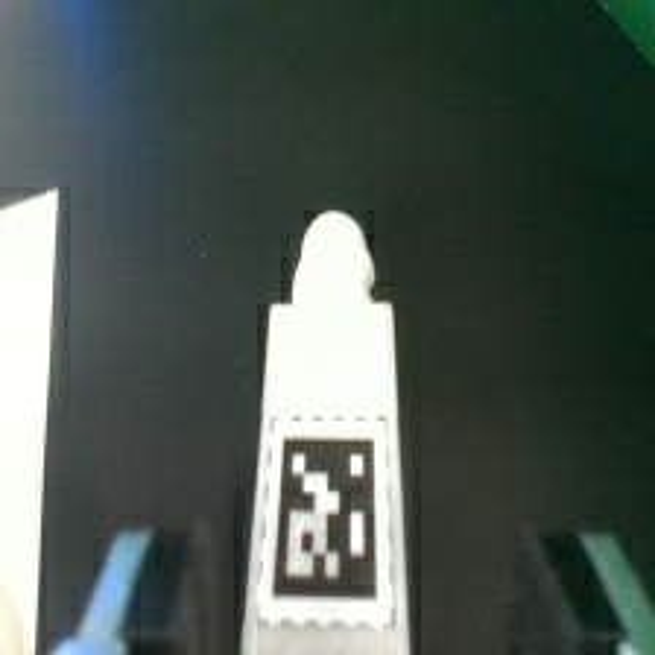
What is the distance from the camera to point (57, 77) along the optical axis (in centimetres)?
21.4

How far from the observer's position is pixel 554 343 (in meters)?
0.14

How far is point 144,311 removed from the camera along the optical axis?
15.6cm

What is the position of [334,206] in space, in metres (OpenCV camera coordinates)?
(0.001, -0.024, 0.172)

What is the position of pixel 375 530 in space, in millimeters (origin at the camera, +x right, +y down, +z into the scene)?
(9, 23, 91)

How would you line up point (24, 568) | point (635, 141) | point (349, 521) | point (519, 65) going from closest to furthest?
point (349, 521)
point (24, 568)
point (635, 141)
point (519, 65)

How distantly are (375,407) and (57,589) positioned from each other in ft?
0.29

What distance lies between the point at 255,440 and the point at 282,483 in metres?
0.04

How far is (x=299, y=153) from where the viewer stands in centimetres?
18.5

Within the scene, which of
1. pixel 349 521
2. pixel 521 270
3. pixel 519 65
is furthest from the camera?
pixel 519 65

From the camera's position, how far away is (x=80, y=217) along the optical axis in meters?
0.17

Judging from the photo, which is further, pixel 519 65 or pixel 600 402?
pixel 519 65

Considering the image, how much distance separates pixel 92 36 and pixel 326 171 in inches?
5.17

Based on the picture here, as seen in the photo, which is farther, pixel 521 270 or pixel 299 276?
pixel 521 270

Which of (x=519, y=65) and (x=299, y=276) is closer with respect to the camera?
(x=299, y=276)

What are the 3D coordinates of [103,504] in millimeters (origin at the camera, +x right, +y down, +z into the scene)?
(-64, 29, 129)

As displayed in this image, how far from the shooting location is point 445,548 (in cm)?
12.1

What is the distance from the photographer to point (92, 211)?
0.18 meters

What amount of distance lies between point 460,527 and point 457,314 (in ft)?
0.14

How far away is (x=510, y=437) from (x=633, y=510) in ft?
0.10

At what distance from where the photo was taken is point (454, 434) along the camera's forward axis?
0.13 m

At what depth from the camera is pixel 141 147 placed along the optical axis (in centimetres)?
19.1

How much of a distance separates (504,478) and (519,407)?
0.050 ft
